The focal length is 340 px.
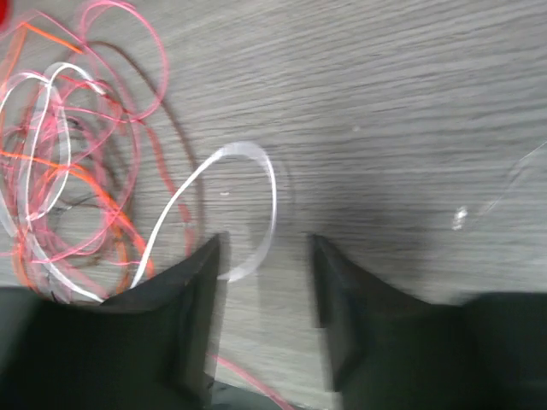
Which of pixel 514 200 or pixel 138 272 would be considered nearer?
pixel 514 200

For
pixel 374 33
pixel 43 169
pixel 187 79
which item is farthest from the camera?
pixel 43 169

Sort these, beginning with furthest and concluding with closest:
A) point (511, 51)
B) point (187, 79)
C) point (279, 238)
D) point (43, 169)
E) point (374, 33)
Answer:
point (43, 169) → point (187, 79) → point (279, 238) → point (374, 33) → point (511, 51)

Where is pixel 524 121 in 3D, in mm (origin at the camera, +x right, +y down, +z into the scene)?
(85, -28, 113)

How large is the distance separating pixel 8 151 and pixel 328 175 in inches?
11.75

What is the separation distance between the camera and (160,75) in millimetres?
195

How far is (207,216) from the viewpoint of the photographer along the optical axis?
0.185m

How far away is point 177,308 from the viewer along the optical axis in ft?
0.252

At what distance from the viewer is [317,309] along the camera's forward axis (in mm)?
142

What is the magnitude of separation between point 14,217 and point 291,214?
278 millimetres

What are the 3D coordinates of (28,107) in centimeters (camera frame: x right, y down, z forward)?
(-20.1, -8.0, 27.0)

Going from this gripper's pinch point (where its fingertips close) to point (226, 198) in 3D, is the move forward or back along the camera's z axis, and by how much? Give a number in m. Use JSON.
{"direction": "forward", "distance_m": 0.028}

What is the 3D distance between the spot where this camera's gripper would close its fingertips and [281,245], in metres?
0.016

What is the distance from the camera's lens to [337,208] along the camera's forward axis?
14.9 centimetres

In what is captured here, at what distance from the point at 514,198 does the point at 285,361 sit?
125 millimetres

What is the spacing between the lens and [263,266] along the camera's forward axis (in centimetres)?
17.0

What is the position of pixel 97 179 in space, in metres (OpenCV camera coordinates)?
(-0.123, -0.017, 0.230)

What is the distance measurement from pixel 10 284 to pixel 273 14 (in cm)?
33.3

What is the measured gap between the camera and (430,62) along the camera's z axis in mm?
126

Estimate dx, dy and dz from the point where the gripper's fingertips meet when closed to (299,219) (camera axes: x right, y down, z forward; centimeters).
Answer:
(1.4, -1.1, 0.9)

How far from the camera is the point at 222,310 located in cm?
18.5

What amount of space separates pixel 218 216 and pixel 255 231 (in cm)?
2.4

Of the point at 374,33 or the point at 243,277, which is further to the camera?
the point at 243,277

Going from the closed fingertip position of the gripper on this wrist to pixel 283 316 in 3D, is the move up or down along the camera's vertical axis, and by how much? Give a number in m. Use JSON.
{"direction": "down", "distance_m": 0.038}

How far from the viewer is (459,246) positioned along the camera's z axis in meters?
0.126

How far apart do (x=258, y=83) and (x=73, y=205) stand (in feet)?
0.572

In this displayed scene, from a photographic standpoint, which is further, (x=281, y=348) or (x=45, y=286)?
(x=45, y=286)
